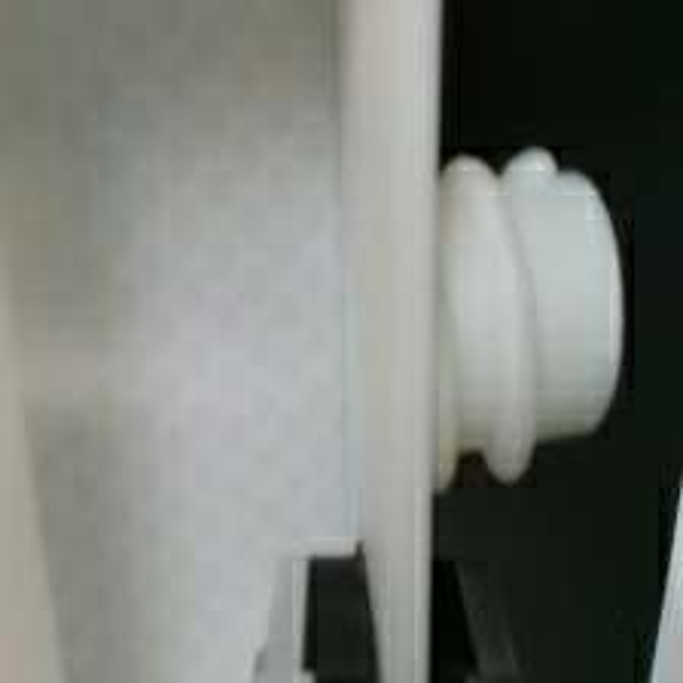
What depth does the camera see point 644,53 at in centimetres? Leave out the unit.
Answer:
9.5
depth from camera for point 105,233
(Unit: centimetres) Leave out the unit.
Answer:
9.5
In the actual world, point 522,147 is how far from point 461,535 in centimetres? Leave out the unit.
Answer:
4.8
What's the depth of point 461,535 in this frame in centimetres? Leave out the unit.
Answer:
10.7
